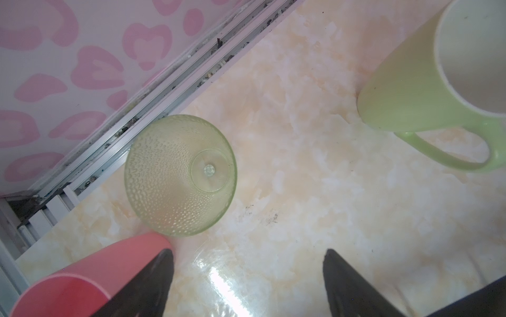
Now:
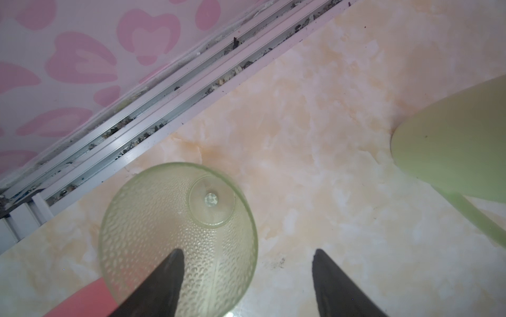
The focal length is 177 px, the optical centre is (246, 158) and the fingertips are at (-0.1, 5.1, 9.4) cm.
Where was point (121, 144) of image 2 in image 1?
[131, 137]
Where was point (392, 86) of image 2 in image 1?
[352, 57]
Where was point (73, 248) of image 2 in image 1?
[99, 225]
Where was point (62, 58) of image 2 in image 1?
[82, 68]
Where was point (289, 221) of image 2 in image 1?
[277, 182]
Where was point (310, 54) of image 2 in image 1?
[280, 40]
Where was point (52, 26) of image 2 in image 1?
[76, 42]
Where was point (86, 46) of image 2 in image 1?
[100, 56]
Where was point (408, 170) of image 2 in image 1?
[372, 124]
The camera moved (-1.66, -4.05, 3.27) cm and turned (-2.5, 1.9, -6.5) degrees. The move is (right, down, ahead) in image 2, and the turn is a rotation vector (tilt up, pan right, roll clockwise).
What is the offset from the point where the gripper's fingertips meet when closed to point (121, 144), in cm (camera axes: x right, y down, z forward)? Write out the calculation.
Same point in image 1: (131, 137)
Lens distortion: small
With the camera's turn undone = (131, 137) rotated by (2.5, -1.9, 6.5) degrees = (125, 115)
Disparity in y = 115 - 144 = -29 px
Pixels from centre = 115 - 158 = -43 px
Depth = (focal length * move down - pixels from centre * move ahead) / disparity = (177 * (-4.05) - (-43) * 3.27) / (-29) = (-716.85 - (-140.61)) / (-29) = -576.24 / (-29) = 19.9 cm
Right of the camera = (x - centre x) * depth / focal length = (121 - 246) * 19.9 / 177 = -14.1 cm
Down from the camera = (y - centre y) * depth / focal length = (144 - 158) * 19.9 / 177 = -1.6 cm
Offset = (right, down, depth) - fingertips = (-14.1, -1.6, 19.9) - (-0.1, 5.1, 9.4) = (-14.0, -6.7, 10.5) cm
Between the fingers? no
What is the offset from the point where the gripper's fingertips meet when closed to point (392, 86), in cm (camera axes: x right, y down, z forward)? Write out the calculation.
Same point in image 1: (352, 57)
Lens distortion: small
With the camera's turn undone = (352, 57) rotated by (2.5, -1.9, 6.5) degrees = (358, 61)
Disparity in x = 358 - 392 = -34 px
Pixels from centre = 358 - 246 = 112 px
Depth = (focal length * move right - pixels from centre * move ahead) / disparity = (177 * (-1.66) - 112 * 3.27) / (-34) = (-293.82 - 366.24) / (-34) = -660.06 / (-34) = 19.4 cm
Right of the camera: about 16.1 cm
Down from the camera: about -7.4 cm
Offset = (right, down, depth) - fingertips = (16.1, -7.4, 19.4) - (-0.1, 5.1, 9.4) = (16.2, -12.5, 10.0) cm
Between the fingers? no
